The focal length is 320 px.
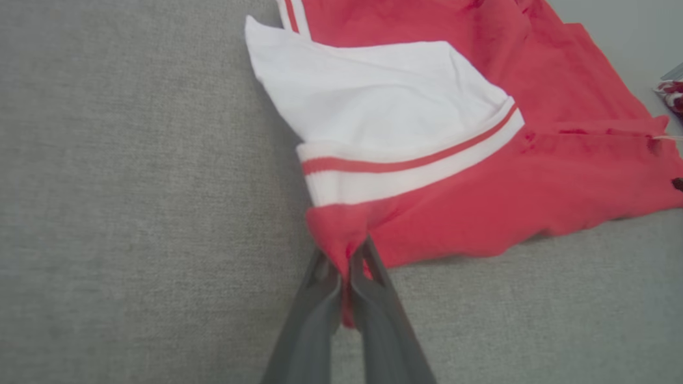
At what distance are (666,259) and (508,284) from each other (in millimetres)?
167

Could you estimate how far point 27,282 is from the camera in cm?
9.5

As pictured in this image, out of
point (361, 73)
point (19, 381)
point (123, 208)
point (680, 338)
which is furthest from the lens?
point (680, 338)

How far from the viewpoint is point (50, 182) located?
109mm

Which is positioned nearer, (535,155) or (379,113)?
(379,113)

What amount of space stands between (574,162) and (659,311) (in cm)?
11.7

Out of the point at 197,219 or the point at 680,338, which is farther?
the point at 680,338

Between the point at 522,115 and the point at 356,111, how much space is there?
0.14 m

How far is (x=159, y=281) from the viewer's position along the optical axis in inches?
4.21

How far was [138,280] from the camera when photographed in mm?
105

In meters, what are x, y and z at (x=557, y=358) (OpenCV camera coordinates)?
(0.112, 0.086, 0.152)

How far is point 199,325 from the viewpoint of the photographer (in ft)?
0.34

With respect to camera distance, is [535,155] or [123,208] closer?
[123,208]

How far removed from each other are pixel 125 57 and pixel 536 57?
0.29 m

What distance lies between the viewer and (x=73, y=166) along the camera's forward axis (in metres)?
0.11

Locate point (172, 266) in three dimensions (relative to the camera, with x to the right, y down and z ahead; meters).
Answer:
(-0.058, 0.026, 0.110)

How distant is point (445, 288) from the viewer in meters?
0.14

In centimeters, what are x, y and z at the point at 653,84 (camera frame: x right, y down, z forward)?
(42.8, -15.0, 41.5)

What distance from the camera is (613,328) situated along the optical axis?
0.17 m

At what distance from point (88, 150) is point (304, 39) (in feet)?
0.36

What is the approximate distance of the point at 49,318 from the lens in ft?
0.30

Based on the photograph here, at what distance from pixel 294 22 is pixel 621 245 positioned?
25.3 cm

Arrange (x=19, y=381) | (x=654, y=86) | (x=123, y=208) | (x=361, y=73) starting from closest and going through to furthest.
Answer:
(x=19, y=381), (x=123, y=208), (x=361, y=73), (x=654, y=86)
